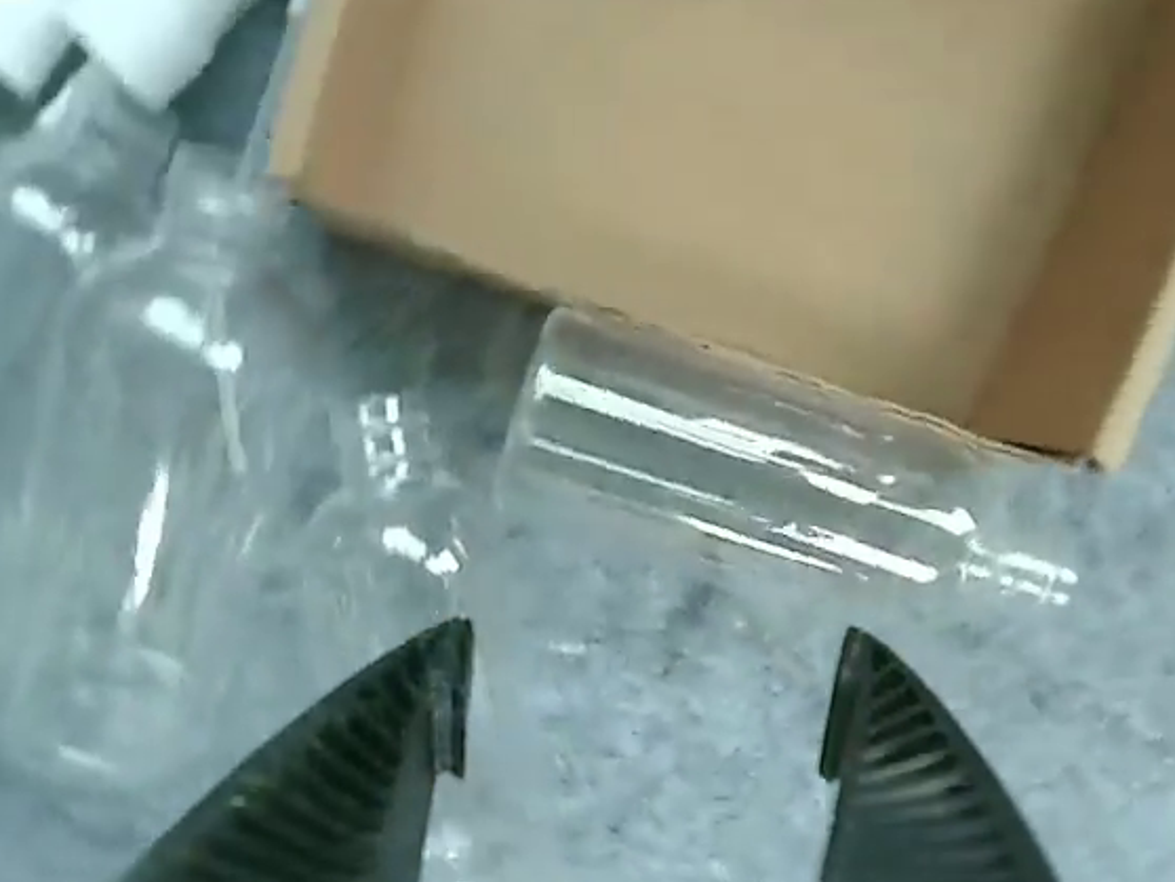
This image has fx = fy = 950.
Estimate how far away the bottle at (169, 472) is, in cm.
20.3
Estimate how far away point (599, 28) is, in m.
0.191
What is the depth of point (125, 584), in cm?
20.4
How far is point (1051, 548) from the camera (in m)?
0.205
